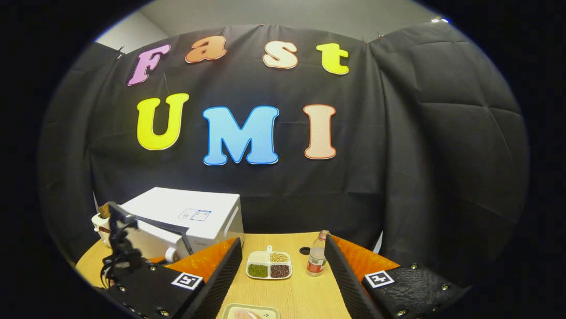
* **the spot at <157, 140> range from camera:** 59.3 cm
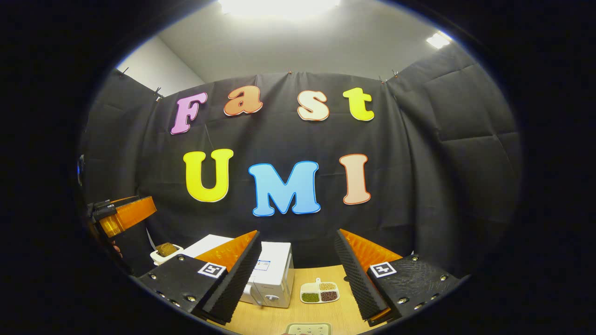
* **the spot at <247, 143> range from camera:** 68.0 cm
